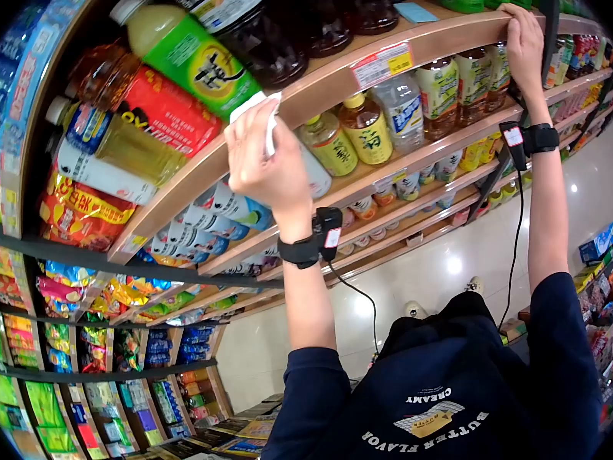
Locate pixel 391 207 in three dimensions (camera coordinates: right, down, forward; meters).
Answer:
(0.240, -0.064, 0.638)

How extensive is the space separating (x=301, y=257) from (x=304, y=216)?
47 mm

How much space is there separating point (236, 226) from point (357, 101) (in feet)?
1.088

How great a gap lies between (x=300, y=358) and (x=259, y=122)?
0.286m

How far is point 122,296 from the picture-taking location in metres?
0.559

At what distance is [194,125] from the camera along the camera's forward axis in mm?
224

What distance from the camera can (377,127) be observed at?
320 mm

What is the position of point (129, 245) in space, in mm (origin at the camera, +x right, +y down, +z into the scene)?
(-299, 25, 318)

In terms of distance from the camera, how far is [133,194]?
0.267 metres

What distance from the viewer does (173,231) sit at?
39.4cm

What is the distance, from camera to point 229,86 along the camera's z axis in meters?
0.199

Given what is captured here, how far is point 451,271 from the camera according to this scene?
1837 millimetres

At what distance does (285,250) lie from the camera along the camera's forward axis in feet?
0.879

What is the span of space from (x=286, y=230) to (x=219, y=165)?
10.5cm

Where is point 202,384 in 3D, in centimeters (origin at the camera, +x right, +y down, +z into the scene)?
(-78.3, 115.6, 137.2)

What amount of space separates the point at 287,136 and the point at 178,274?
569 millimetres

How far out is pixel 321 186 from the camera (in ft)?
1.408

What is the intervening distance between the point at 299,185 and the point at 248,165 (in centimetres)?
6.1

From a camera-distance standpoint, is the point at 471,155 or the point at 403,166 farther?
the point at 471,155
